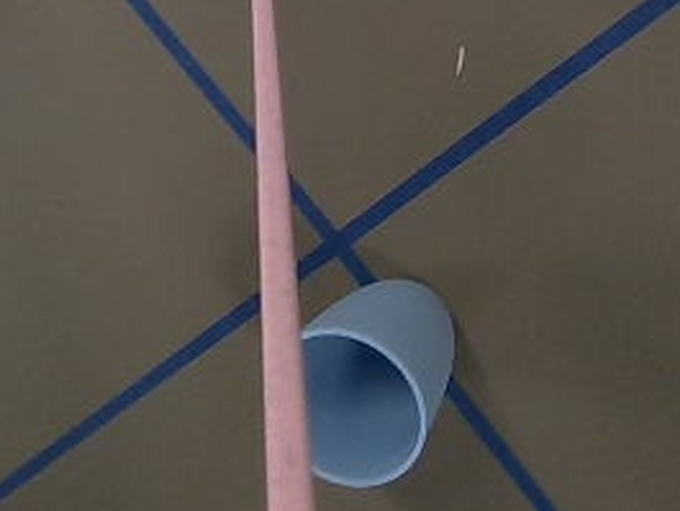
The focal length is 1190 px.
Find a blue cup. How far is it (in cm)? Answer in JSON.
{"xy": [383, 345], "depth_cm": 52.5}
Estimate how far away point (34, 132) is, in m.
0.715
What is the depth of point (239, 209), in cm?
66.4
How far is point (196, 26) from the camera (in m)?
0.649
